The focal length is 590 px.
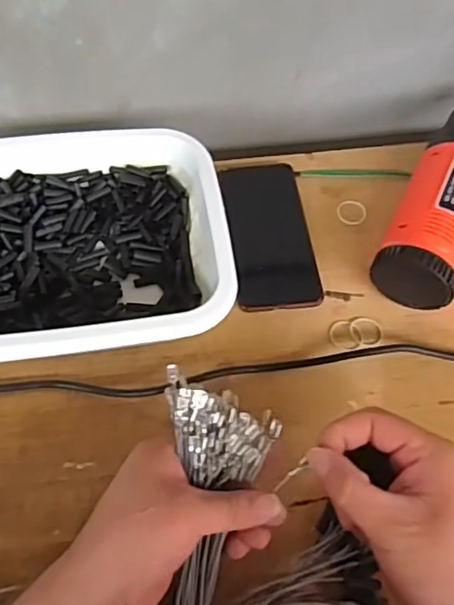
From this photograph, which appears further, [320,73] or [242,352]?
[320,73]

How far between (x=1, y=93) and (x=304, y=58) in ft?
1.05

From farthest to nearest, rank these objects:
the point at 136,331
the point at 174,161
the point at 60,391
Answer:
the point at 174,161, the point at 60,391, the point at 136,331

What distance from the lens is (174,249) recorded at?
1.756 feet

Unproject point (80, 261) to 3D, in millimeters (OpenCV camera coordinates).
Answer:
(-134, -38, 527)

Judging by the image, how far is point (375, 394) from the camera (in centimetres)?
50.7

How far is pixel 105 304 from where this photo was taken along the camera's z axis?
19.98 inches

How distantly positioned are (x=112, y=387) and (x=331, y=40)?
0.41m

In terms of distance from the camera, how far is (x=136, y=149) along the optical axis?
1.805 ft

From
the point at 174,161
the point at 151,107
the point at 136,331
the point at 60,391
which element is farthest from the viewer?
the point at 151,107

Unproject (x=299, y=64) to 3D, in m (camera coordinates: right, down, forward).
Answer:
(0.076, -0.250, 0.603)

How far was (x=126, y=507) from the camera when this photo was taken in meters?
0.38

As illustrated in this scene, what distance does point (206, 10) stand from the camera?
1.756ft

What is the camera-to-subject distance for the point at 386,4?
22.39 inches

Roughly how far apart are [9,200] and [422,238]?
36.4cm

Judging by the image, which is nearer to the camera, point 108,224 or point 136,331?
point 136,331

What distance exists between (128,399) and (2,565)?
15.0 cm

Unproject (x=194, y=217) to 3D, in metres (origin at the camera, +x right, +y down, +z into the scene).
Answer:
(-0.030, -0.078, 0.528)

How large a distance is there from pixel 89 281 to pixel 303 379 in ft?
0.67

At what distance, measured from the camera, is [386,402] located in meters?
0.50

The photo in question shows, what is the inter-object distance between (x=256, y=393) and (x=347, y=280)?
144 mm

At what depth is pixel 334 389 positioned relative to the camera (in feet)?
1.67
